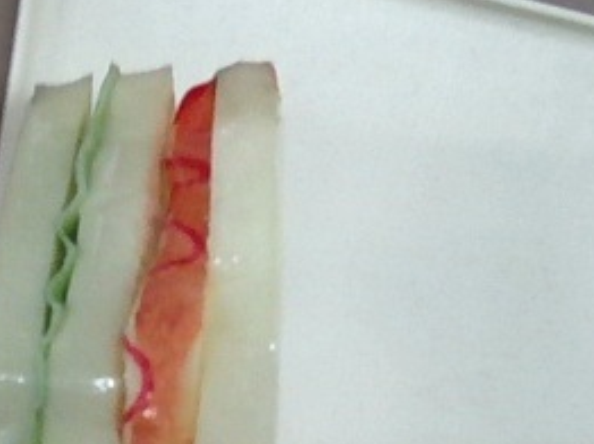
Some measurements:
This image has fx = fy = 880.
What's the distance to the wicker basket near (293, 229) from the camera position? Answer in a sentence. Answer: I don't see the wicker basket anywhere in the frame.
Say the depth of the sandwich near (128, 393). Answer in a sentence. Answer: The photo places the sandwich near (128, 393) at a depth of 12.3 centimetres.
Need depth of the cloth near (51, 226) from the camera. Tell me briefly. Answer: I can't tell, because I don't see any cloth.
